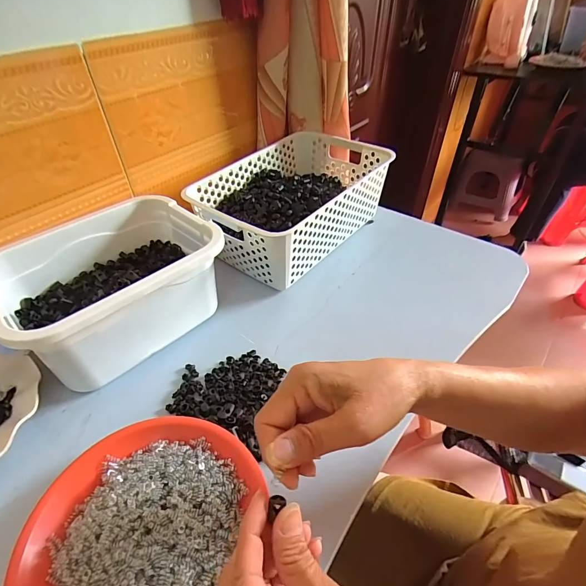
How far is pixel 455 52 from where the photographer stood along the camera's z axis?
114.4 centimetres

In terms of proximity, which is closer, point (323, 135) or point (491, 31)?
point (323, 135)

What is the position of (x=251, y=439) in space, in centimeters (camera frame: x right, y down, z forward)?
(-4.2, 14.8, 34.9)

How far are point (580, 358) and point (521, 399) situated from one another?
51.79 inches

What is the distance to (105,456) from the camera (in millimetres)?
321

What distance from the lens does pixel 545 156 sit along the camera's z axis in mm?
1319

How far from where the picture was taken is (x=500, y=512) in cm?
40.3

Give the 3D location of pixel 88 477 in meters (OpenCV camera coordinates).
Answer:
(-0.187, 0.169, 0.309)

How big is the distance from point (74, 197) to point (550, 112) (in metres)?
1.543

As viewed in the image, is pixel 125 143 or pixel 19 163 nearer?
pixel 19 163

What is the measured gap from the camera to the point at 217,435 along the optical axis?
33.5 centimetres

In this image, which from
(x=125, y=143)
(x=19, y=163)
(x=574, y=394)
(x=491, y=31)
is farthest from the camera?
(x=491, y=31)

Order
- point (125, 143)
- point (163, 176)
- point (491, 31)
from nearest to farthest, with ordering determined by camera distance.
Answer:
1. point (125, 143)
2. point (163, 176)
3. point (491, 31)

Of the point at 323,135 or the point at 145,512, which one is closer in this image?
the point at 145,512

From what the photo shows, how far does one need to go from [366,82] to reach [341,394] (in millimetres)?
1177

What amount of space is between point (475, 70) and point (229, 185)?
1186mm

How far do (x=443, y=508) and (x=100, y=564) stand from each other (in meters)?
0.369

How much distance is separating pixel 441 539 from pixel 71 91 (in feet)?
2.175

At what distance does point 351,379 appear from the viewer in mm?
234

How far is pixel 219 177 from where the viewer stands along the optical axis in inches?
21.92

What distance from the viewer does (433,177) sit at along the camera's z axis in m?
1.576

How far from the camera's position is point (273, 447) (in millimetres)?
216

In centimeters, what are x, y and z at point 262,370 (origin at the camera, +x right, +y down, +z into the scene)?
(-3.7, 9.2, 41.3)
